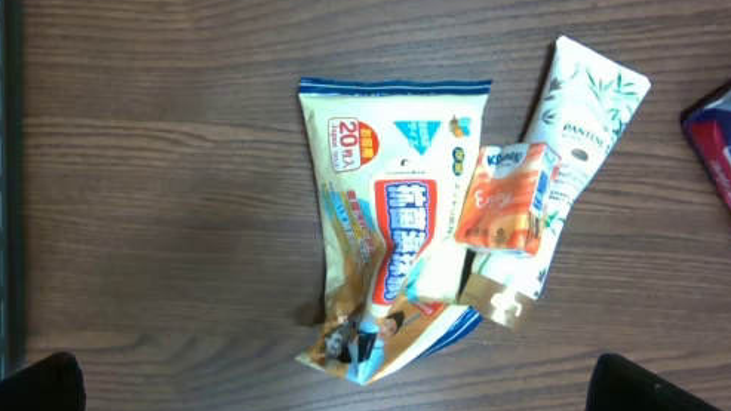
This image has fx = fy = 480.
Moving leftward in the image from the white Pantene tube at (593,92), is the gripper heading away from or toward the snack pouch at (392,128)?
toward
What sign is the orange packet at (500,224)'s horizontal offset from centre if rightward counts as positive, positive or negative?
positive
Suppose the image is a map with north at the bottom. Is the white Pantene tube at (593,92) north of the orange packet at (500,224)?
no
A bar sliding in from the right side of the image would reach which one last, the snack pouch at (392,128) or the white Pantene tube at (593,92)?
the snack pouch
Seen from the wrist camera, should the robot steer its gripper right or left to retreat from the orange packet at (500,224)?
left
